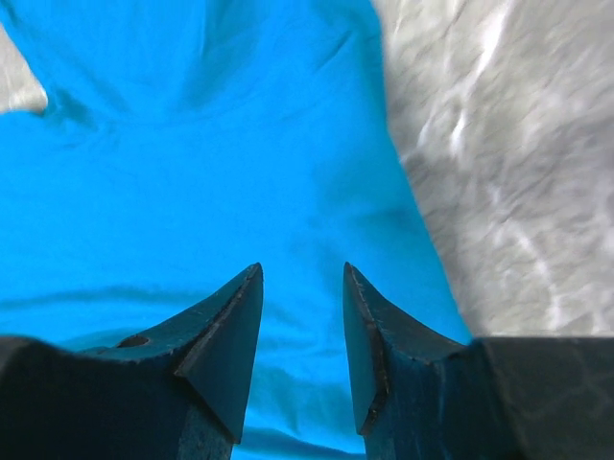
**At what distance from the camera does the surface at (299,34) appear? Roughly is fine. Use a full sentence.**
The camera's distance to the surface at (299,34) comes out to 0.18 m.

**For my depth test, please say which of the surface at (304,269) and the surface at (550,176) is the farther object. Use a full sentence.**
When the surface at (304,269) and the surface at (550,176) are compared by camera distance, the farther is the surface at (304,269).

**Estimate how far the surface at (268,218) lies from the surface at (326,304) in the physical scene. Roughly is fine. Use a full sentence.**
Measured in 3D, the distance from the surface at (326,304) to the surface at (268,218) is 0.06 m.

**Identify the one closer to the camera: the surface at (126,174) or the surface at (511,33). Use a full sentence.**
Of the surface at (126,174) and the surface at (511,33), the shallower in depth is the surface at (511,33).

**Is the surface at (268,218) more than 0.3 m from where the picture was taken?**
No.

